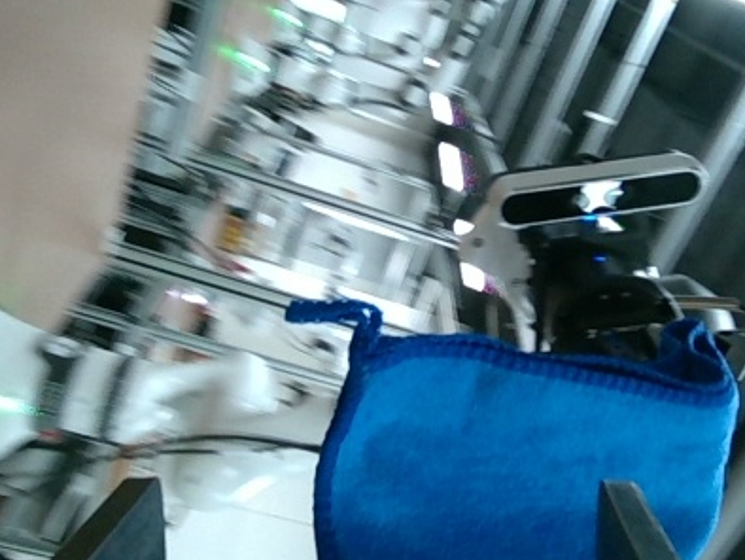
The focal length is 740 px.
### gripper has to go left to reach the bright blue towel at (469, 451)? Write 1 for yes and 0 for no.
0

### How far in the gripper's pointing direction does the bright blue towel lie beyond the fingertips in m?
0.046m

